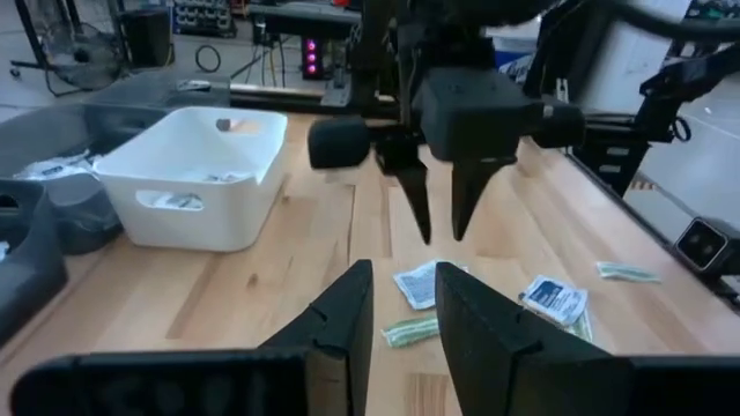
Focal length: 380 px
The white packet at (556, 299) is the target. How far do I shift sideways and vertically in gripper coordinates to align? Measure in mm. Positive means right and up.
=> [156, -136]
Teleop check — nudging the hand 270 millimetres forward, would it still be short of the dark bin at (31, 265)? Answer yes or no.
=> No.
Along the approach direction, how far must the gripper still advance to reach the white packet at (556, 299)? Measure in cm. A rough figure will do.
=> 19
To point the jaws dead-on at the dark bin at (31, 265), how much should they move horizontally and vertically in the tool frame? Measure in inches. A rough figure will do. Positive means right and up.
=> [-10, -3]
